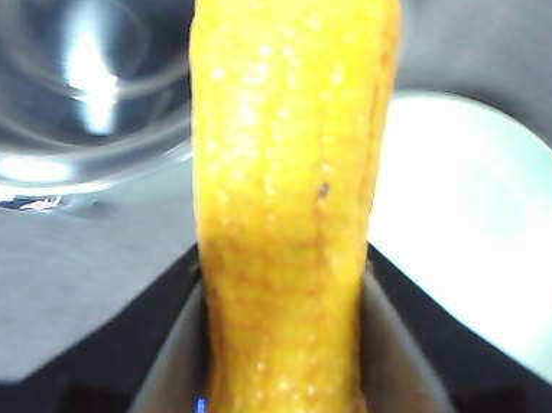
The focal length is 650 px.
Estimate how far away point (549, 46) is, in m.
0.39
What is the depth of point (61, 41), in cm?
36.9
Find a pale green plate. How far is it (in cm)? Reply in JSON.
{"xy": [487, 237], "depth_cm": 38.1}
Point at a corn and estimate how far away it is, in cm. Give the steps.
Pixel: (295, 178)
Endpoints: (194, 202), (372, 202)
Size in pixels = 372 - 194 = 178 px
Physical size ≈ 3.0 cm
Distance = focal length · physical size / size in pixels = 650 · 3.0 / 178 = 11.0 cm
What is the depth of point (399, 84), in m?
0.39
